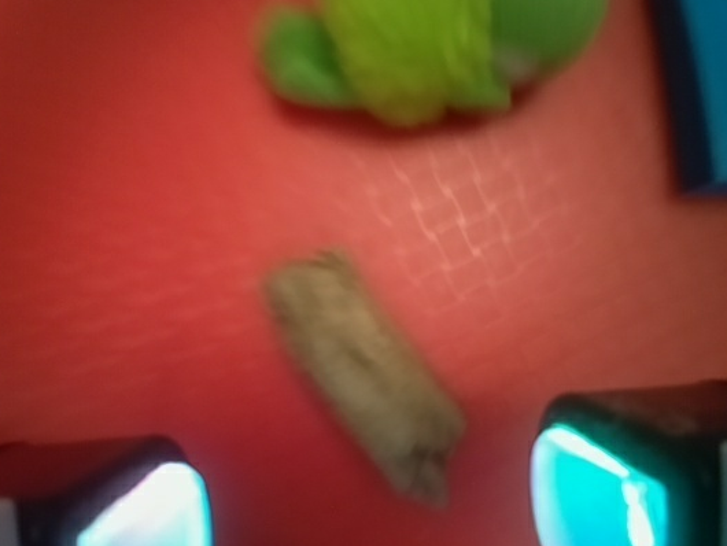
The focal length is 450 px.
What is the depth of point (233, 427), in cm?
10.8
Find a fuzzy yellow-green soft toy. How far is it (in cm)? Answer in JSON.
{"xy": [406, 44], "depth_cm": 8.1}
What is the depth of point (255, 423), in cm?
10.8
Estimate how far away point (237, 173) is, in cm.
10.9
